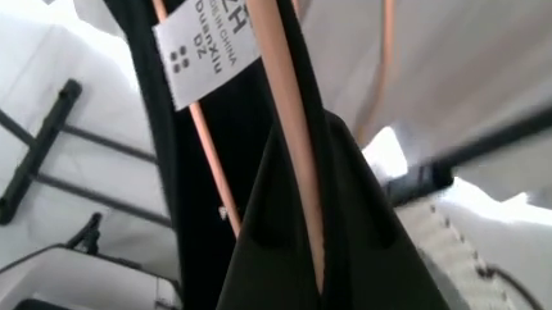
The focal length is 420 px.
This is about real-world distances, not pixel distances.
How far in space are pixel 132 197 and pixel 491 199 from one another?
3.385ft

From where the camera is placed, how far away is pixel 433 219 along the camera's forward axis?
0.738 metres

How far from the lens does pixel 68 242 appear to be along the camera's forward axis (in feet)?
3.401

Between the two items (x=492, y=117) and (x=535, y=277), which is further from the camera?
(x=535, y=277)

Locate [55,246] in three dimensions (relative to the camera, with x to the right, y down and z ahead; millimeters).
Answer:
(-452, 188, 849)

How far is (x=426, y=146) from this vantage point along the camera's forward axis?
1142 mm

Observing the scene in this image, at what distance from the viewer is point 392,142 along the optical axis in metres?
1.221

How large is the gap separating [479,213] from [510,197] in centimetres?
9.5

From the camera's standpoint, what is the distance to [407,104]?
1.033 m

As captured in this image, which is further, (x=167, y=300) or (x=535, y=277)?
(x=535, y=277)

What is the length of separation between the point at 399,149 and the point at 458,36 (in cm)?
49.8

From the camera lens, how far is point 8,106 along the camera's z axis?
109.2 cm

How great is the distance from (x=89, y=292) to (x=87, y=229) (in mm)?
255

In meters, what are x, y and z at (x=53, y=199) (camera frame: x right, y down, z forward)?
(-0.576, 0.114, 1.064)

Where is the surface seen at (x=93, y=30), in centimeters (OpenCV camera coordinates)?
(-53.6, -36.7, 118.0)

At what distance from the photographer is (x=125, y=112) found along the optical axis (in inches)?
45.19

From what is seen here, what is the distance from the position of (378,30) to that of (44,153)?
0.899 metres

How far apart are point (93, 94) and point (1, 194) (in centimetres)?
34.4

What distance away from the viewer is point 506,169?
1.082 m

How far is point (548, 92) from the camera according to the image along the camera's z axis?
785mm
